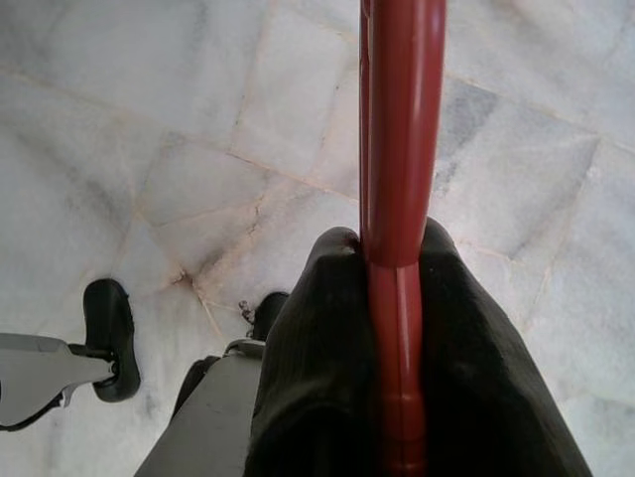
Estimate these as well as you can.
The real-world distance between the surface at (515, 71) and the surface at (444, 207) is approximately 0.254 m.
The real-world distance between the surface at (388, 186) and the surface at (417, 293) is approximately 0.018 m.
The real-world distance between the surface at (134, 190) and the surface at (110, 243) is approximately 0.094 m.
